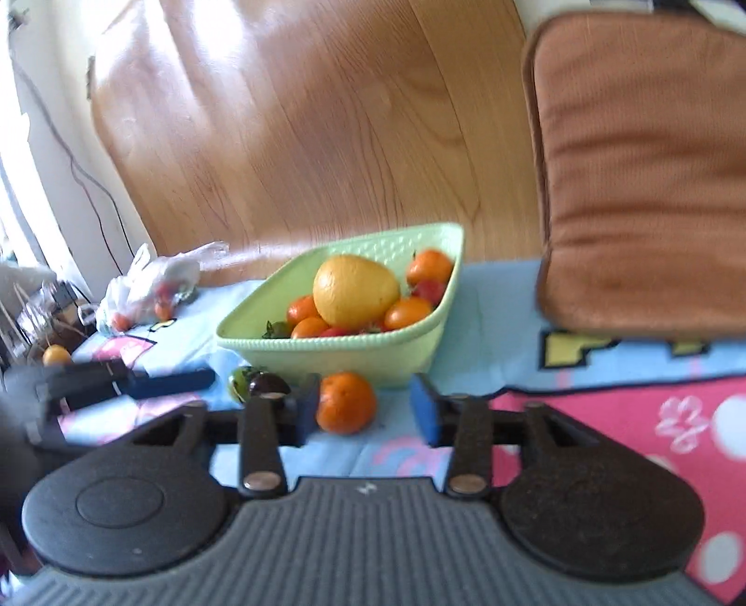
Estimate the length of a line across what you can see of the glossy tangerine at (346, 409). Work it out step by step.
Physical size: about 3.6 cm
Endpoints: (343, 435), (352, 372)
Size in the image = sqrt((352 - 343)^2 + (435 - 372)^2) = 64 px
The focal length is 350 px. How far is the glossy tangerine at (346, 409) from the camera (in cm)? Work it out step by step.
Depth = focal length * physical size / size in the image = 350 * 3.6 / 64 = 19.7 cm
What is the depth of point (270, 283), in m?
0.314
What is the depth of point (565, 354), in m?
0.187
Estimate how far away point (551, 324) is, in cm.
21.5
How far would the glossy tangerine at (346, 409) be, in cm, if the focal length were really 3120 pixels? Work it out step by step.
Depth = focal length * physical size / size in the image = 3120 * 3.6 / 64 = 175.5 cm
